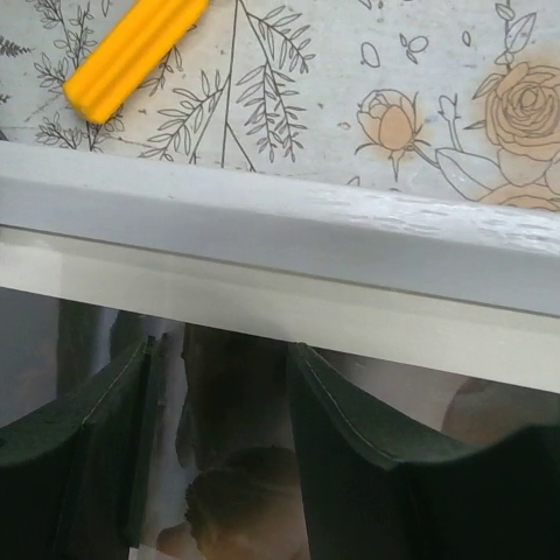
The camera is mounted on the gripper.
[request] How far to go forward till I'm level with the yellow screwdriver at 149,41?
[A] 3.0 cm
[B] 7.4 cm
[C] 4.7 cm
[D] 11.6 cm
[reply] [B]
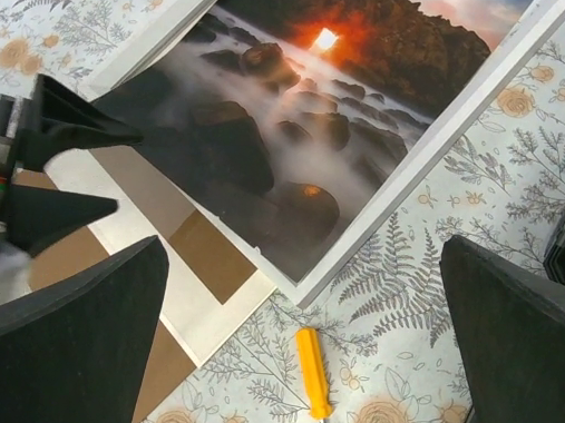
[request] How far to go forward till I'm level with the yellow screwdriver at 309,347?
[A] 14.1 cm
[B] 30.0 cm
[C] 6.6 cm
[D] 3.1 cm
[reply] [C]
